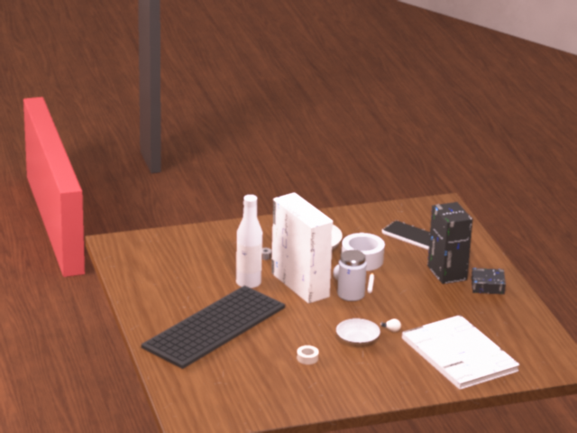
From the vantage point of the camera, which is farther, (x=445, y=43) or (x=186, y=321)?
(x=445, y=43)

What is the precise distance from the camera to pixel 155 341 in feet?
13.472

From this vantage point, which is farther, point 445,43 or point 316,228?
point 445,43

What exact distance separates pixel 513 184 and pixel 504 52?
1178 millimetres

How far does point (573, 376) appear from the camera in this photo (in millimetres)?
4059

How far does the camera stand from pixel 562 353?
414.4 cm

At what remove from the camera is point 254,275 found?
14.265 ft

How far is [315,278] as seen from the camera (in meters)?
4.282

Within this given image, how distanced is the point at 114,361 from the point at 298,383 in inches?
54.95

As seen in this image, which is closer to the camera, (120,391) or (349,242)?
(349,242)

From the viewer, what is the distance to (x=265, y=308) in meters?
4.244

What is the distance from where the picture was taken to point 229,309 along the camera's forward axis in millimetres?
4236

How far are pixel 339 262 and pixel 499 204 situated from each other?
202.7 cm

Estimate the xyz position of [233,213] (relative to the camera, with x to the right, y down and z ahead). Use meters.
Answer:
(-0.189, -0.011, 6.111)

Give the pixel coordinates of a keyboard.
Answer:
(213, 327)

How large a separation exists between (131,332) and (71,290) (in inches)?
59.21

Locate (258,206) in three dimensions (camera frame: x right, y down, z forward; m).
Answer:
(-0.104, -0.036, 6.161)

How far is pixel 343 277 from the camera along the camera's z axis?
14.076 ft
